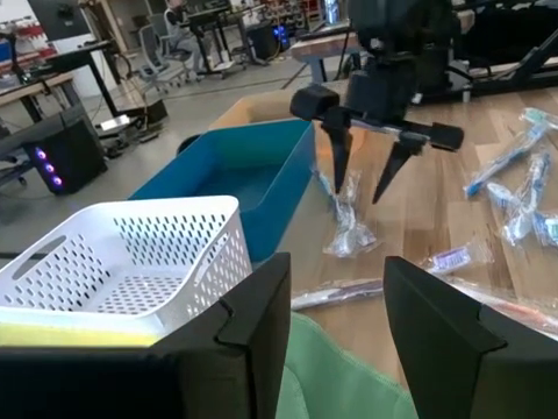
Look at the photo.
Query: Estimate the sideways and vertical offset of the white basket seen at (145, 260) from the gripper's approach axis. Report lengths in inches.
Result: Left 7.4 inches / down 5.4 inches
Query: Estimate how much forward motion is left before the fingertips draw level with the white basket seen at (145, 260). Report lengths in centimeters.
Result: Approximately 27.7 centimeters
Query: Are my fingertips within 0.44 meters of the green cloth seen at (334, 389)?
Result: Yep
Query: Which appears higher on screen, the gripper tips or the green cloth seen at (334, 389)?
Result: The gripper tips
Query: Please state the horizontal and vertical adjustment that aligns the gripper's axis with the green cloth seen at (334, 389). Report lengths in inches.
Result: Right 0.4 inches / down 5.7 inches
